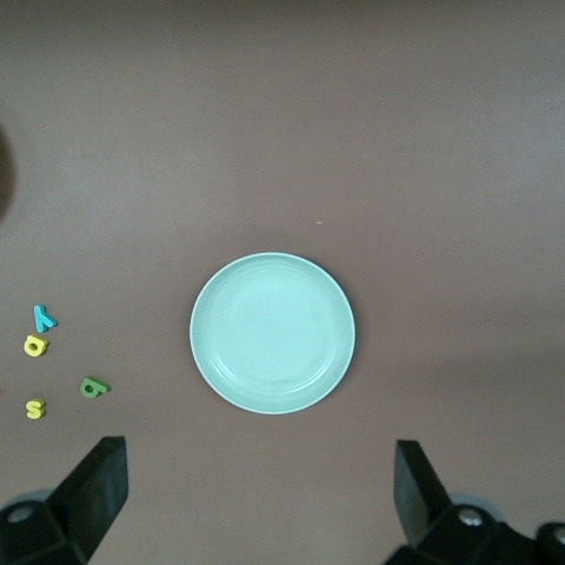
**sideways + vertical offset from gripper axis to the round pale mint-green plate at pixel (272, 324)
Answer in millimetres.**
13 millimetres to the left / 37 millimetres down

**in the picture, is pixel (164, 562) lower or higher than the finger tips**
lower

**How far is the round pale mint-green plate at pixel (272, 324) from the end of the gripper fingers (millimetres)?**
roughly 404 millimetres

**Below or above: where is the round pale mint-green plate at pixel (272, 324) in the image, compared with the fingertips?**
above

